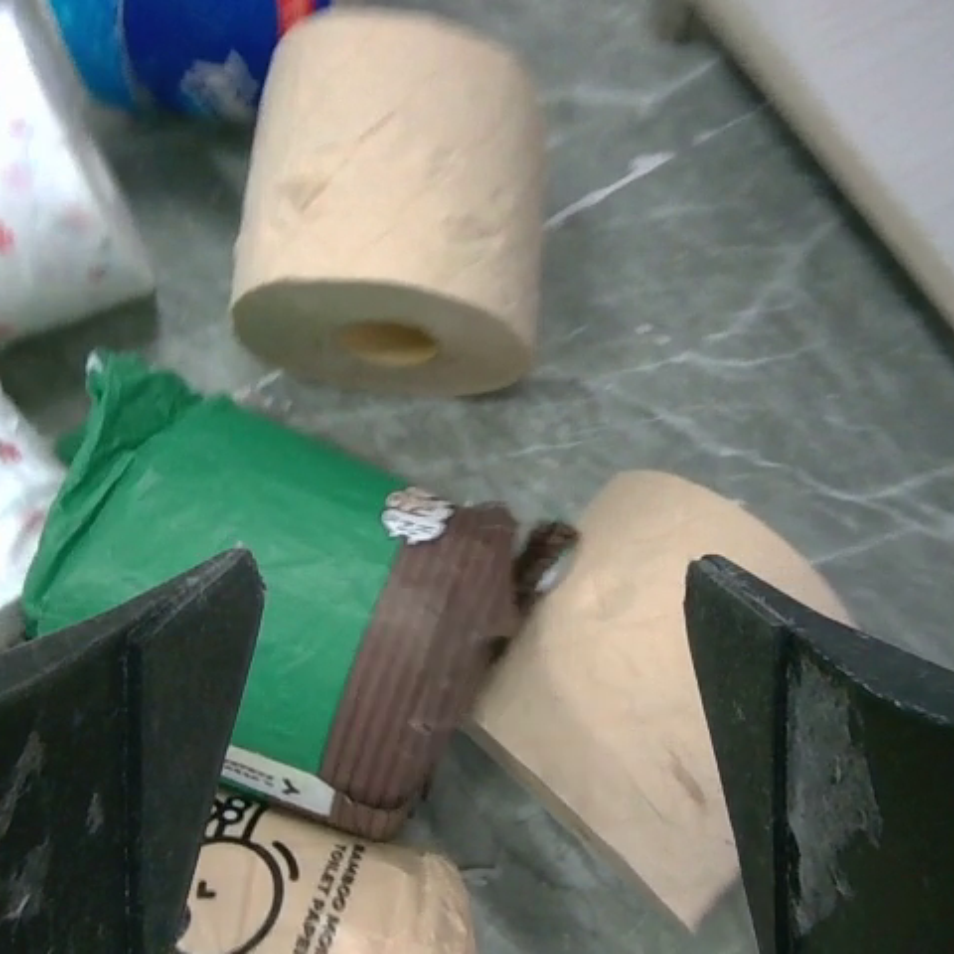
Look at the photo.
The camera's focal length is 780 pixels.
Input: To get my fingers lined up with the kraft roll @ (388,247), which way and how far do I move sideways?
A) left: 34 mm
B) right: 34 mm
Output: A) left: 34 mm
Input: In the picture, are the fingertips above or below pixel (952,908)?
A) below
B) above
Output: B) above
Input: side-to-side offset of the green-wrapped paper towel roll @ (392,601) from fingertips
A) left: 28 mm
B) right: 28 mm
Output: A) left: 28 mm
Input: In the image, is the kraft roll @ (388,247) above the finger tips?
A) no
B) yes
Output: B) yes
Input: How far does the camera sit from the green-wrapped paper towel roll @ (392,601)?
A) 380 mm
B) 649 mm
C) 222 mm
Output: C) 222 mm
